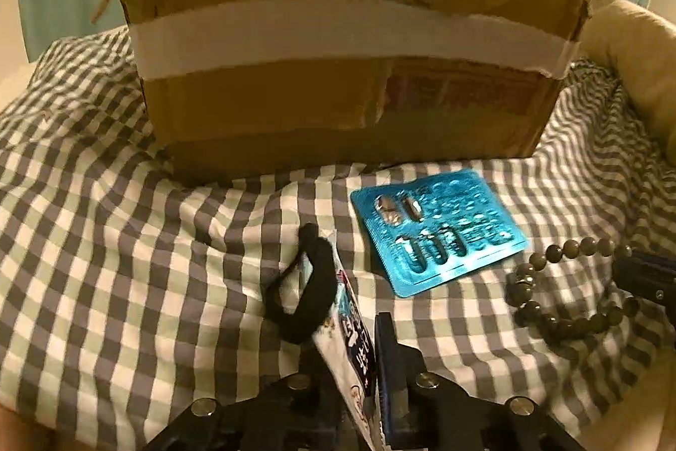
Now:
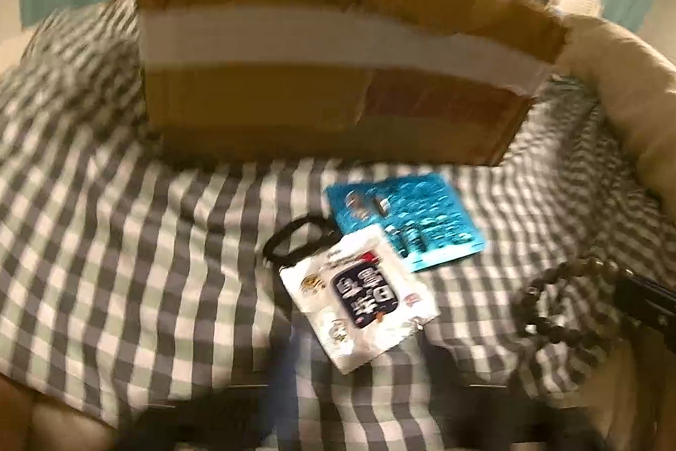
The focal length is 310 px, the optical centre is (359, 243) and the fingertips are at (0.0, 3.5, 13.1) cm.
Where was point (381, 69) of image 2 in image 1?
[397, 59]
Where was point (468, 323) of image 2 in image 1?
[516, 331]
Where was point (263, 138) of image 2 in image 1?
[279, 146]
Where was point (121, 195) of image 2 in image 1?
[130, 218]
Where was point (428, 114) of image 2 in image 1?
[454, 104]
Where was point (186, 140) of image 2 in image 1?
[197, 155]
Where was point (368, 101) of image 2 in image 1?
[388, 95]
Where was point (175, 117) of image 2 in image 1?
[180, 129]
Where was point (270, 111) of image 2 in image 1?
[283, 115]
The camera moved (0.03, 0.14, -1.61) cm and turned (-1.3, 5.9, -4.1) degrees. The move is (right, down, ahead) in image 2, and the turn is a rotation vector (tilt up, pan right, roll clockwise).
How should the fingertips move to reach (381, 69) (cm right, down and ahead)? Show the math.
Match in image 1: (397, 59)
Lens distortion: too large to triangulate
Depth ~ 14.7 cm
Right of the camera ~ 1.2 cm
Down from the camera ~ -9.3 cm
Offset = (right, down, depth) - fingertips = (1.2, -9.3, 14.7) - (0.0, 3.5, 13.1) = (1.2, -12.8, 1.6) cm
Between the fingers? no
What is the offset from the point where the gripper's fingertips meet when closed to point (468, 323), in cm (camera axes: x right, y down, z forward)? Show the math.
Match in image 1: (516, 331)
Lens distortion: too large to triangulate
Depth ~ 17.2 cm
Right of the camera ~ 6.5 cm
Down from the camera ~ 4.8 cm
Offset = (right, down, depth) - fingertips = (6.5, 4.8, 17.2) - (0.0, 3.5, 13.1) = (6.5, 1.3, 4.1) cm
Between the fingers? no
